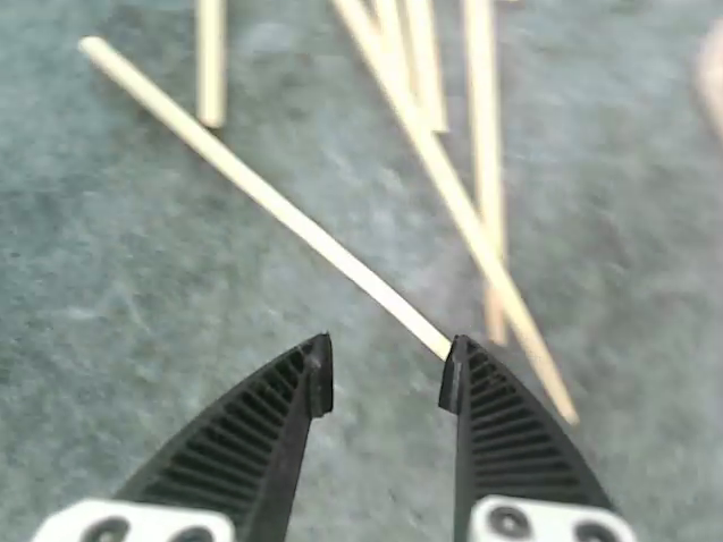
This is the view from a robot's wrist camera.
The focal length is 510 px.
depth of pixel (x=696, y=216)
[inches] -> 6.6 inches
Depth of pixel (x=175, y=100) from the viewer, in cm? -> 14.4 centimetres
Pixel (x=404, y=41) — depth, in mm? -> 149 millimetres
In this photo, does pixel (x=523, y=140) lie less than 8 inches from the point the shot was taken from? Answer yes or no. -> yes
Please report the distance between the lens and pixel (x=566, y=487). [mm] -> 84 millimetres
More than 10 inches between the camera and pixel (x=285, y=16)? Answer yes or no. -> no
